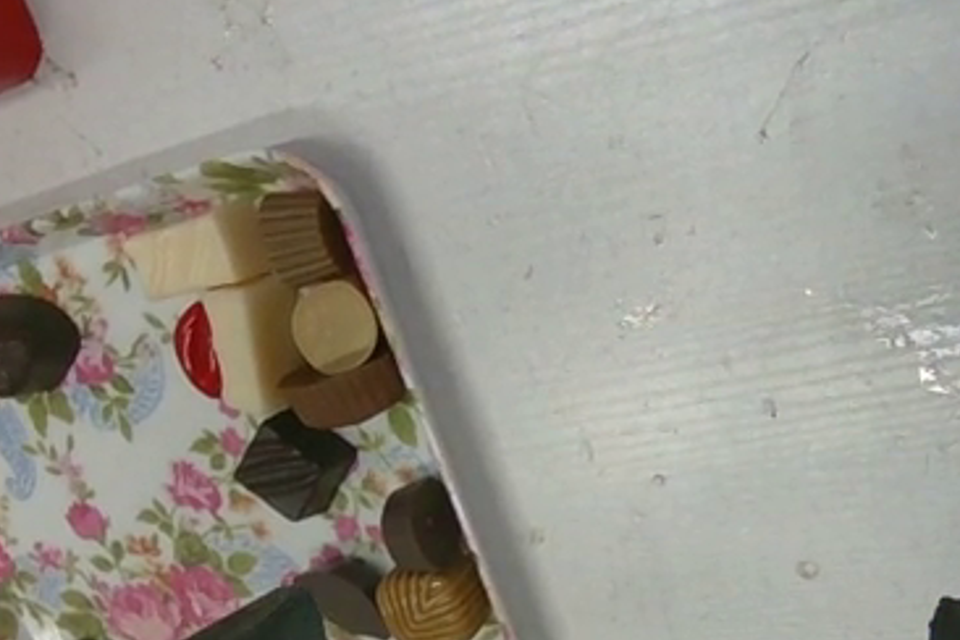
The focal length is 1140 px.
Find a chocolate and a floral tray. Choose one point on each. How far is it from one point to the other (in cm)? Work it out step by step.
Chocolate: pixel (295, 465), depth: about 32.1 cm
Floral tray: pixel (85, 531), depth: about 37.8 cm
Difference across the image: about 9.0 cm
Depth difference = 37.8 - 32.1 = 5.7 cm
Straight-line distance = sqrt(difference across the image^2 + depth difference^2) = sqrt(9.0^2 + 5.7^2) = 10.7 cm
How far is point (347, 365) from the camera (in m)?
0.303
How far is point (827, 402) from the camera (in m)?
0.285
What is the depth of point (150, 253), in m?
0.306
